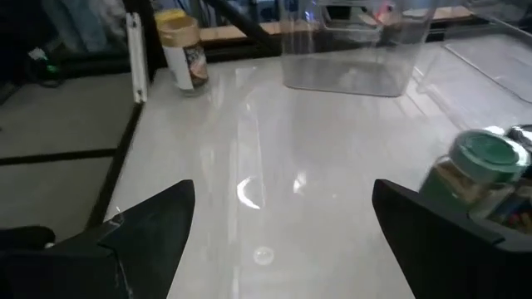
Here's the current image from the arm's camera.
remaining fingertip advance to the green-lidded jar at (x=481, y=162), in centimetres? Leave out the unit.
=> 7.9
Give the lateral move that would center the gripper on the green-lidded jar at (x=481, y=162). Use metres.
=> 0.144 to the right
